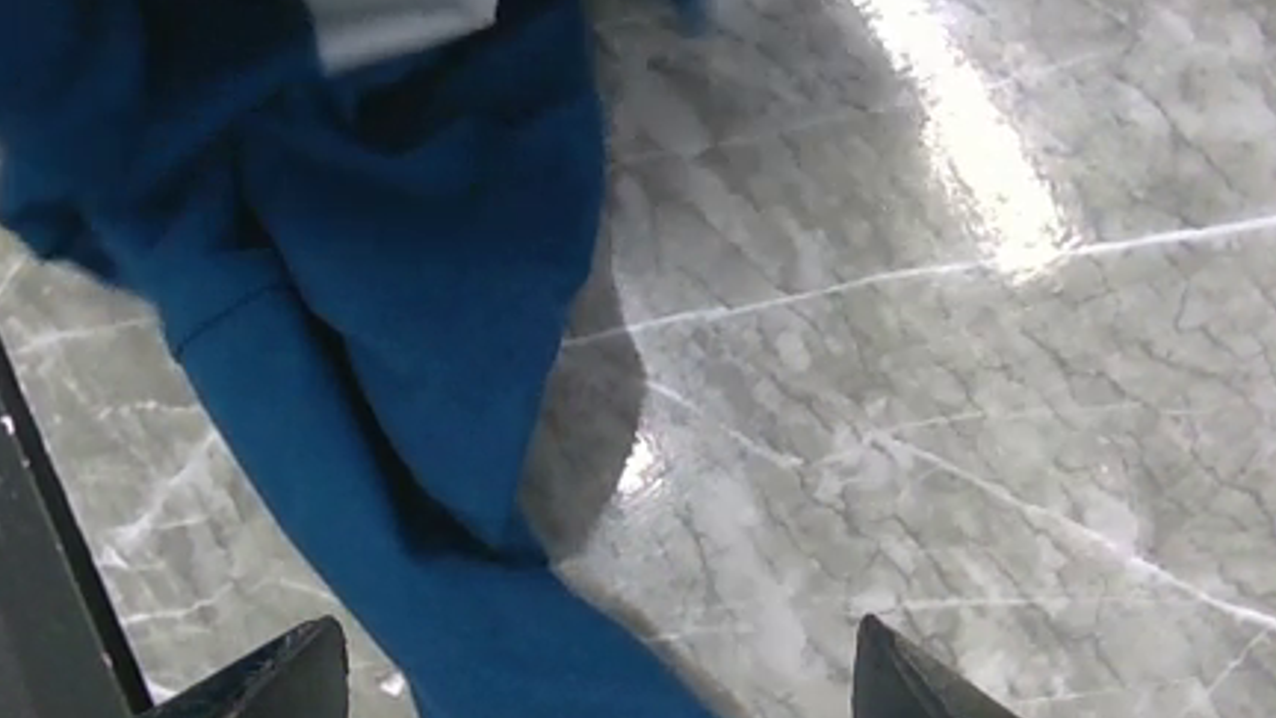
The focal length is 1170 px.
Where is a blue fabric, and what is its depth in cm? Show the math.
Location: (358, 249)
Endpoints: (209, 410), (588, 72)
Apparent span = √((588 − 209)² + (410 − 72)²) = 508 px
Actual span ≈ 12.1 cm
Distance = focal length × actual span ÷ apparent span = 1170 × 12.1 ÷ 508 = 27.9 cm
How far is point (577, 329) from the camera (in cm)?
28.9
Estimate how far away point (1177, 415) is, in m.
0.24
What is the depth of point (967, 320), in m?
0.26
